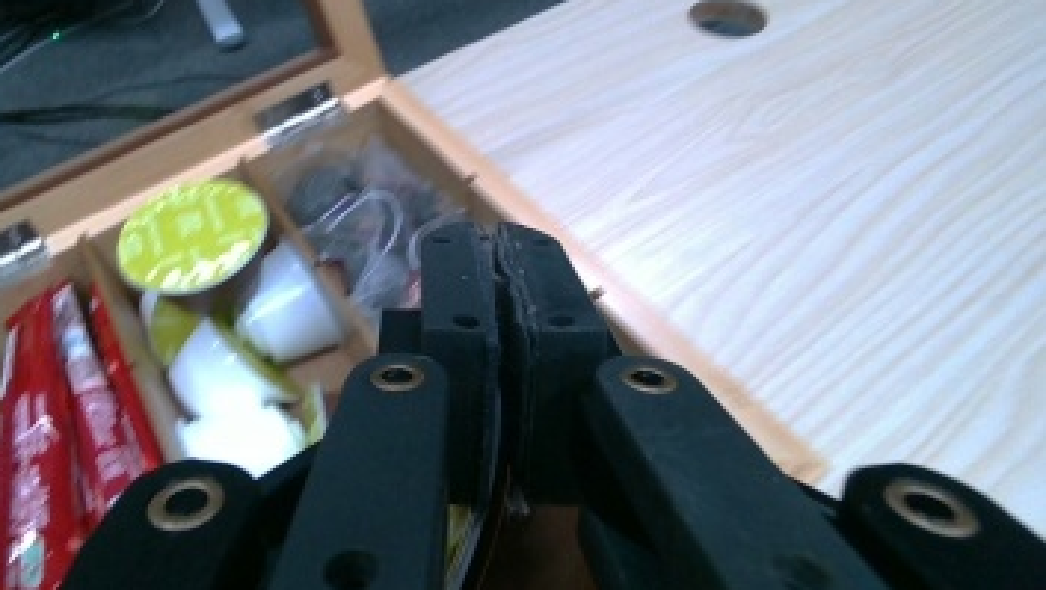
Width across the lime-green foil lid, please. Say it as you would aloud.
Two inches.

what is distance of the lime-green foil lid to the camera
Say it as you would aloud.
Nine inches.

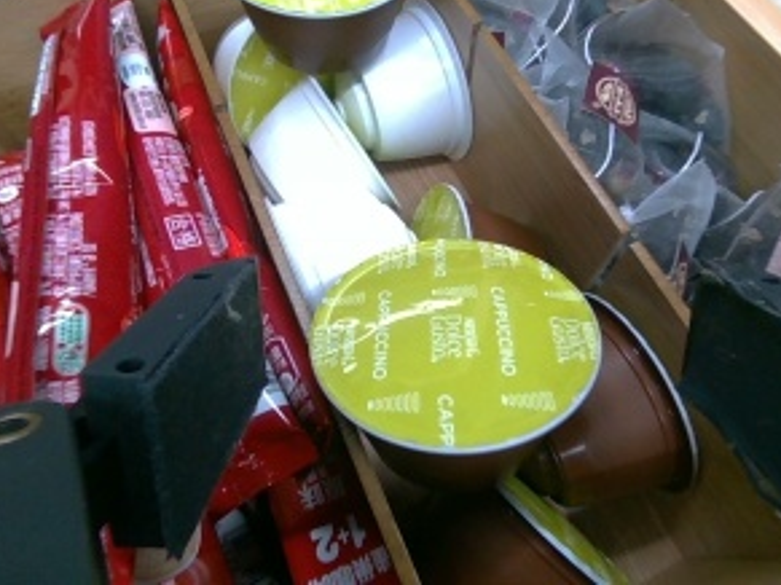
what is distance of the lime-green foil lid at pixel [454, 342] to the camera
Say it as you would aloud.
Four inches.

